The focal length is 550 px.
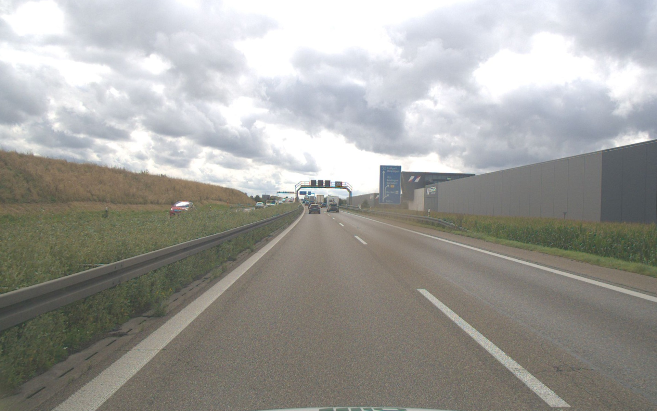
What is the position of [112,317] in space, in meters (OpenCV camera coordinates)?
(-2.72, 1.35, 6.79)

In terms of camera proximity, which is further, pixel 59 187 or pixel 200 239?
pixel 59 187

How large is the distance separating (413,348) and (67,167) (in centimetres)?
6351

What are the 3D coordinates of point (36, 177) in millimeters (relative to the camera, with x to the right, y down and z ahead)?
(-25932, -2004, 48109)

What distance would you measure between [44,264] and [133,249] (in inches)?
91.7

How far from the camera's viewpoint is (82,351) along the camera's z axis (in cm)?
581

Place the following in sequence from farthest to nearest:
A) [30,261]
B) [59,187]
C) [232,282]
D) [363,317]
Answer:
[59,187] > [232,282] > [363,317] > [30,261]

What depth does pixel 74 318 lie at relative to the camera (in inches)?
235

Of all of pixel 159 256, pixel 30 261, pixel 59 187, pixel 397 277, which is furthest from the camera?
pixel 59 187

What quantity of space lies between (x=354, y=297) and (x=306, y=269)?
416 centimetres

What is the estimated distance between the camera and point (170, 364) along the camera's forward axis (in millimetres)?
5334

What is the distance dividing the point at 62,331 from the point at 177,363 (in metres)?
1.25

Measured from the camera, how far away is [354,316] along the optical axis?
25.4ft

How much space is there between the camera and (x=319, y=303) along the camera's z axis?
867cm

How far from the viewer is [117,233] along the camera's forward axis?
963 cm

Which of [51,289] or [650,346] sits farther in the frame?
[650,346]

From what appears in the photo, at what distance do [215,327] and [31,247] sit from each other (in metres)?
2.29

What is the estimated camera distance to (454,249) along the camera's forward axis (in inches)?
763

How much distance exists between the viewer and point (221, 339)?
632 cm

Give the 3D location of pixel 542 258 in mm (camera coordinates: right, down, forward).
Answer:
(6482, 1656, 17163)

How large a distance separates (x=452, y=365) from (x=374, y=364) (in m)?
0.76

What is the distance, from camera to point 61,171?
58.1 meters

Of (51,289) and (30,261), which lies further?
(30,261)
